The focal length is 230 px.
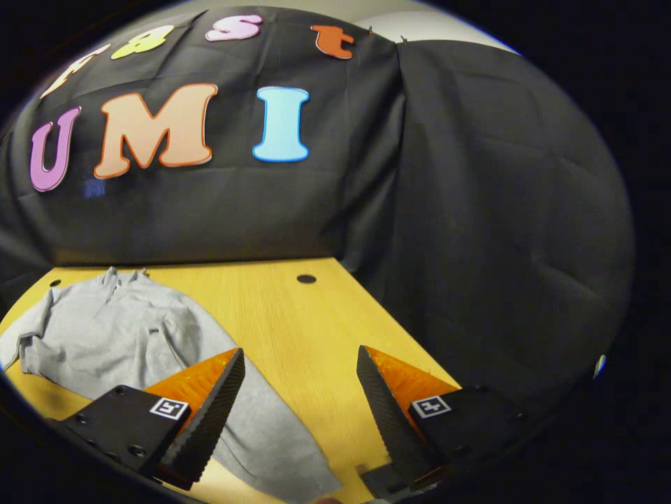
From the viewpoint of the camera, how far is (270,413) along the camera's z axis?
0.212 metres

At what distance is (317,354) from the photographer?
1.126 feet

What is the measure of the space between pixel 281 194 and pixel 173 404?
2.147ft

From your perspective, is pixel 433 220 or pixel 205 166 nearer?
pixel 205 166

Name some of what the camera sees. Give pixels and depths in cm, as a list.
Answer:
- grey garment (133, 335): 24.2 cm
- wooden table (288, 323): 41.6 cm

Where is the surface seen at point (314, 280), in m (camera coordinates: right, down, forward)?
(-0.055, 0.087, 0.603)

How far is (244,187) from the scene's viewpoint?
0.587 metres

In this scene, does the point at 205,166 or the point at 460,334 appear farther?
the point at 460,334

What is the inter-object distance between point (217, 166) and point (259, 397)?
631 mm

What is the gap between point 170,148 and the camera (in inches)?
17.22

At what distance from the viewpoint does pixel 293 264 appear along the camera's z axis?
68.9 centimetres

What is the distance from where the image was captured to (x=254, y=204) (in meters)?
0.616

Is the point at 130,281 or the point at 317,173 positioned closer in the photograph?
the point at 130,281

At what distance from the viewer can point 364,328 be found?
42.5cm

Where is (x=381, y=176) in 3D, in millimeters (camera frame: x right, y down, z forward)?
(177, -316, 781)

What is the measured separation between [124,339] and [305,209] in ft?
2.054

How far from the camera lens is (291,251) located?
2.375 feet

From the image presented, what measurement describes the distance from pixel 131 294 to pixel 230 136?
55.9 cm
